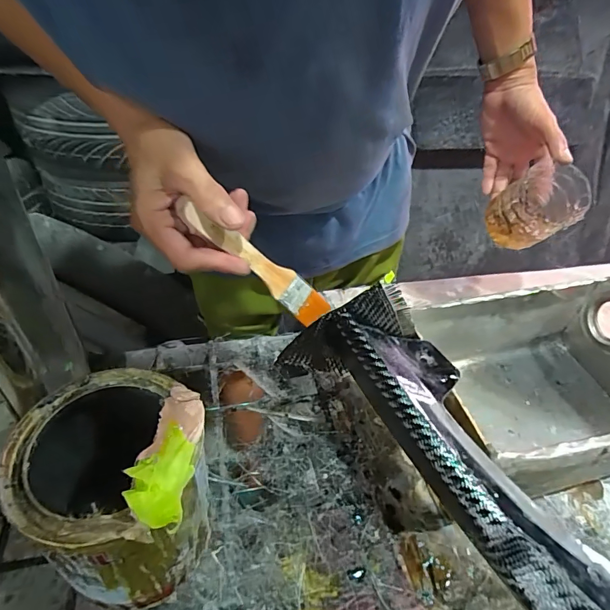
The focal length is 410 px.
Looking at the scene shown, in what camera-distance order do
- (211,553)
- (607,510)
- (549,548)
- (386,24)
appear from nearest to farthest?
1. (549,548)
2. (386,24)
3. (211,553)
4. (607,510)

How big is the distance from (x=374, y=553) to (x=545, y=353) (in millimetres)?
306

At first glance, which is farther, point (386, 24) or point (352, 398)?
point (352, 398)

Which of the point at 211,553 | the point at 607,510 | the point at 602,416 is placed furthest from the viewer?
the point at 602,416

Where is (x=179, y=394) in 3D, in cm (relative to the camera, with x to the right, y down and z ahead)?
(-7.8, 5.6, 25.5)

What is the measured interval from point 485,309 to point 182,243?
1.000 feet

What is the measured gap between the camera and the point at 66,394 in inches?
10.06

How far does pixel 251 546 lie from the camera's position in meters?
0.321

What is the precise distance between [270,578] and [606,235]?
1634 mm

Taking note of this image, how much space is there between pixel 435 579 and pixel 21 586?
102.9 cm

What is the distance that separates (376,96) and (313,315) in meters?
0.182

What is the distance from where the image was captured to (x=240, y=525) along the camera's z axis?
33.2 centimetres

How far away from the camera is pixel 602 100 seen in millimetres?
1254

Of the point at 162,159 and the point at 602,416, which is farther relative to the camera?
the point at 602,416

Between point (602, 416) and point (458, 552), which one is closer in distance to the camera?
point (458, 552)

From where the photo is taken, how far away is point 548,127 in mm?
454

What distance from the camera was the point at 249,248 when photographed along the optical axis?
1.003 feet

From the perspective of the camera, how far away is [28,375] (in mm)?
247

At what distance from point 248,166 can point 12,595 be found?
3.559 feet

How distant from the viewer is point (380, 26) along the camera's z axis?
0.274m

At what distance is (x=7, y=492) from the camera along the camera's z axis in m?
0.210

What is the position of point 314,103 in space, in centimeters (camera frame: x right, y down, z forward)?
(0.7, -15.0, 30.5)

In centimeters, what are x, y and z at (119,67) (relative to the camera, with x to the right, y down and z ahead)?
(-11.5, -14.8, 25.5)
